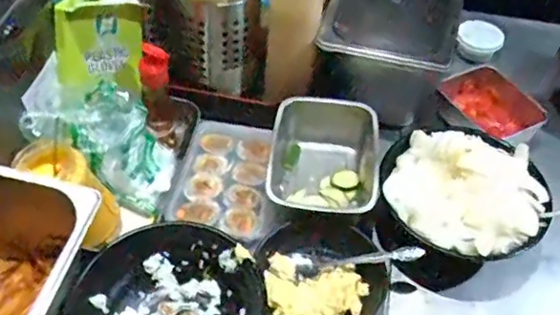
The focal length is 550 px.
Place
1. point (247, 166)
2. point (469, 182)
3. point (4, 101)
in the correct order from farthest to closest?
1. point (247, 166)
2. point (469, 182)
3. point (4, 101)

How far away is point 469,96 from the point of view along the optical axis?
792 millimetres

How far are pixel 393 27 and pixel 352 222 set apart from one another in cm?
48.5

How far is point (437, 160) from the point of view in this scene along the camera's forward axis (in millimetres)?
656

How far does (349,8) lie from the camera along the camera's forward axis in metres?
1.00

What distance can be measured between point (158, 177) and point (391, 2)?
49.2 cm

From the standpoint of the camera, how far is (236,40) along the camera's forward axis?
2.411 feet

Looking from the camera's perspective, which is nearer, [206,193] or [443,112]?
[206,193]

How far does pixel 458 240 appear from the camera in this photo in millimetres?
611

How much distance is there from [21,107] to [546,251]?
64.2cm

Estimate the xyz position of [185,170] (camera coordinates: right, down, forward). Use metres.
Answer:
(-0.125, 0.017, 0.735)

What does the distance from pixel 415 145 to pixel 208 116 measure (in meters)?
0.29

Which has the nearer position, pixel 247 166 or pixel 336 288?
pixel 336 288

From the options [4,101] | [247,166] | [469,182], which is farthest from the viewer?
[247,166]

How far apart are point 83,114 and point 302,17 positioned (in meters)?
0.30

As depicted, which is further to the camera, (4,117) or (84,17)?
(84,17)

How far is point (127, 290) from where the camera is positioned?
1.991 ft

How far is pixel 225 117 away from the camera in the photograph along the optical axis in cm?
78.2

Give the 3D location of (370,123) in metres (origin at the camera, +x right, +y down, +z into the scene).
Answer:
(0.122, -0.046, 0.744)

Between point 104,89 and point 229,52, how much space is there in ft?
0.58

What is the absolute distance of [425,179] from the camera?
646 millimetres

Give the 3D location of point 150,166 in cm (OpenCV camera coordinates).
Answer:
(-16.7, 1.2, 71.4)

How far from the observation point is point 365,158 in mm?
746
